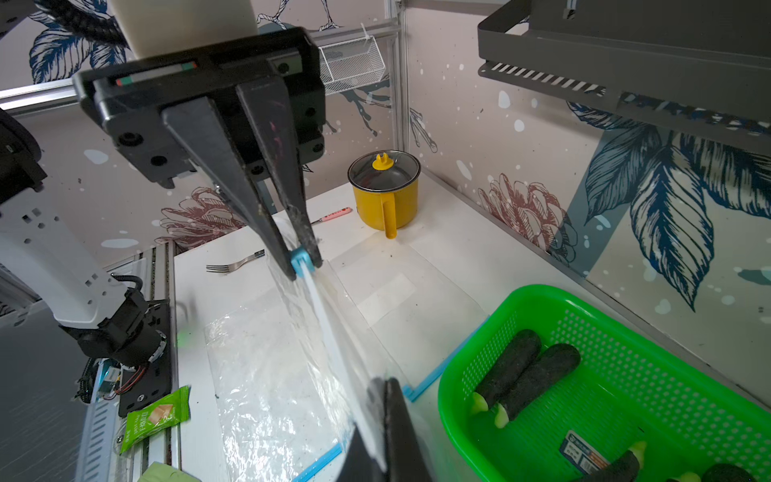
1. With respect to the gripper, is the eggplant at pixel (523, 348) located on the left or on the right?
right
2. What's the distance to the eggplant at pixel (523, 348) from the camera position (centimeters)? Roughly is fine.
41 cm
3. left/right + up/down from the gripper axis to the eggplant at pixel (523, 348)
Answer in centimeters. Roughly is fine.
right: 21 cm, down: 24 cm
